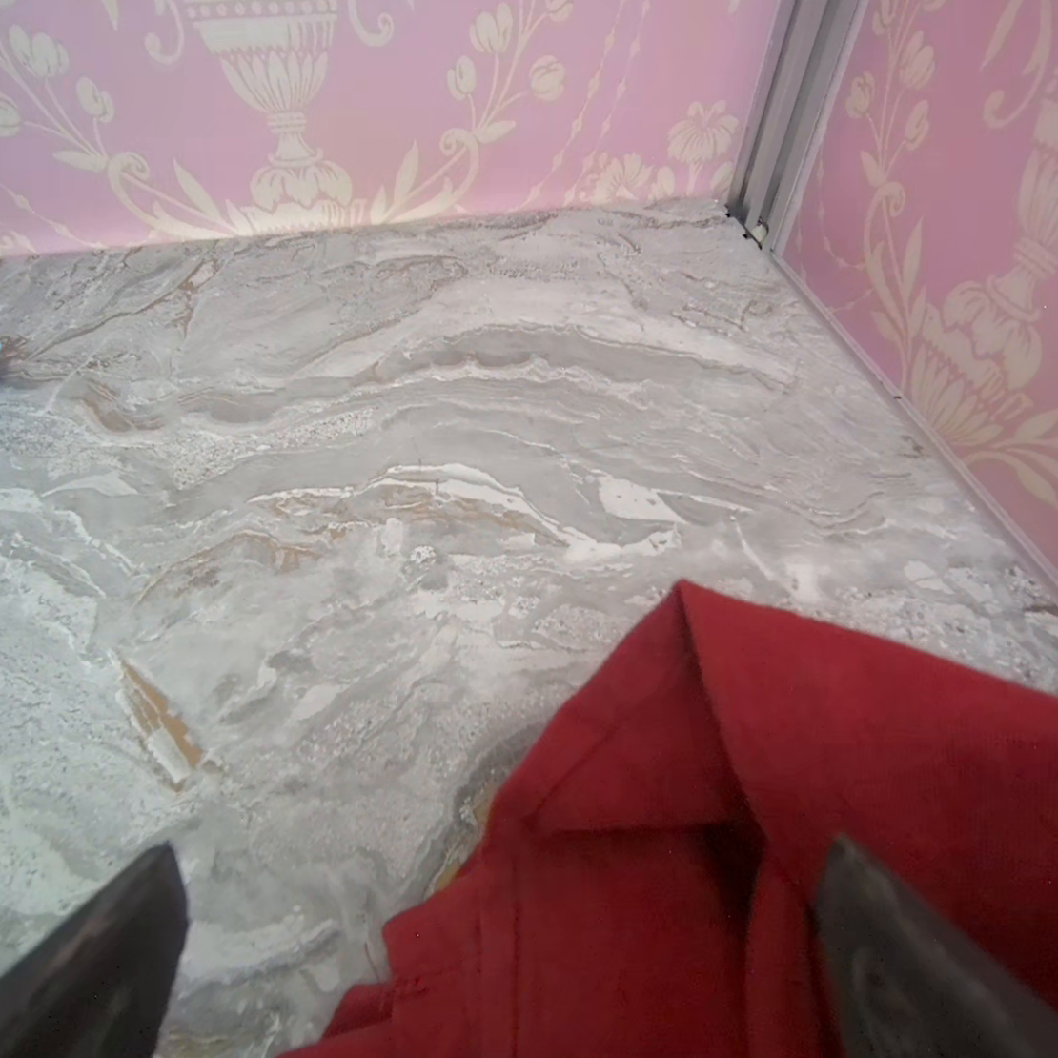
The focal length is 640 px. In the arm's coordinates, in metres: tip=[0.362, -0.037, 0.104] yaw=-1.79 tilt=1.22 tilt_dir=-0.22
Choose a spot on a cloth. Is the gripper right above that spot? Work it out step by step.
Cloth: at (607, 962)
Spot straight below the gripper: (487, 967)
Error right in the image ≈ 0.025 m
Error up in the image ≈ -0.001 m
Image right, in the arm's axes = (cos(yaw), sin(yaw)) = (cos(-1.79), sin(-1.79)) = (-0.217, -0.976)
Image up, in the arm's axes = (-sin(yaw), cos(yaw)) = (0.976, -0.217)
Move = error right * image right + error up * image up = 0.025 * (-0.217, -0.976) + (-0.001) * (0.976, -0.217) = (-0.006, -0.024) m
Target = tip + move = (0.362, -0.037) + (-0.006, -0.024) = (0.356, -0.061) m
Distance to move = sqrt((-0.006)^2 + (-0.024)^2) = 0.025 m
Lined up (within 0.02 m)? 0.025 >= 0.02, so no
